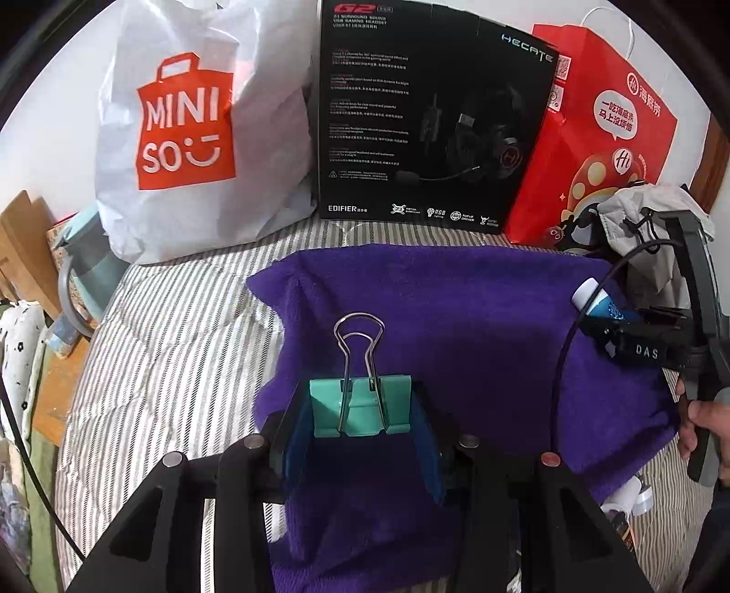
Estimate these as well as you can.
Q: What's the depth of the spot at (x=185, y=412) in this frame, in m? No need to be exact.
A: 0.16 m
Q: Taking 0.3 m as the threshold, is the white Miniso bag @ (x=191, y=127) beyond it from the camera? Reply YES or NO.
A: NO
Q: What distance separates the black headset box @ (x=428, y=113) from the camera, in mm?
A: 191 mm
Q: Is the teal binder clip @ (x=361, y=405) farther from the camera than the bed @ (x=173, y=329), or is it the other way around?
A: the bed
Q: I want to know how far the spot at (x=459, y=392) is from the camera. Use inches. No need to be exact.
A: 7 in
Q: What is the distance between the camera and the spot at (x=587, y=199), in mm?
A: 213 mm
